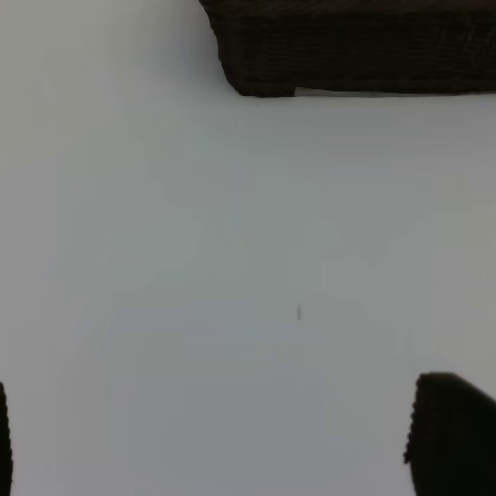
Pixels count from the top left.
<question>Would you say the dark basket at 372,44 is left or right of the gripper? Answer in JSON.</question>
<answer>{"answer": "right"}</answer>
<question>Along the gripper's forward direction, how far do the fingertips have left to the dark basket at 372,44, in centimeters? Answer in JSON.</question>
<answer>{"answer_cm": 40.8}</answer>
